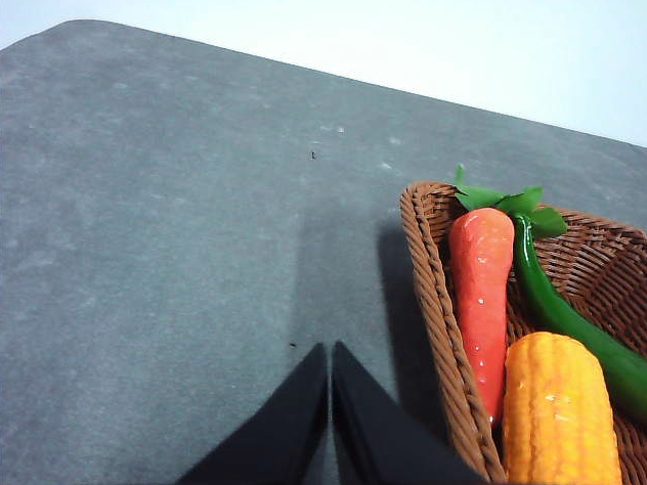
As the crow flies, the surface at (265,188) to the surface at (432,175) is 196 mm.
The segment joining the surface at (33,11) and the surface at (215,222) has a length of 531 mm.
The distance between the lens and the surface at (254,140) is 472 mm.
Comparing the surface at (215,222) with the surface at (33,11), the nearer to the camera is the surface at (215,222).
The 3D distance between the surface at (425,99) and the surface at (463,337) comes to 541 mm.
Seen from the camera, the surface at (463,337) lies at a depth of 254 mm.
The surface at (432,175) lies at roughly 500 mm from the camera.
